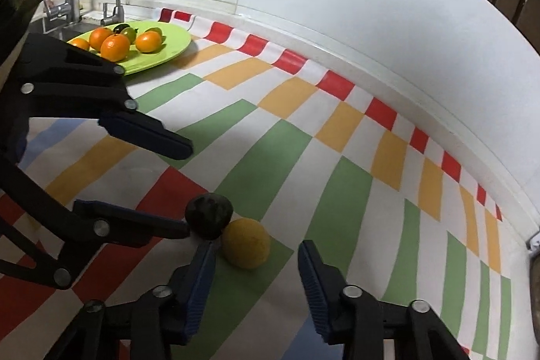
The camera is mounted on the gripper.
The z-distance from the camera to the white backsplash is 26.1 cm.
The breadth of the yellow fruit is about 2.8 cm.
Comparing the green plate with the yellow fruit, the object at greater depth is the green plate.
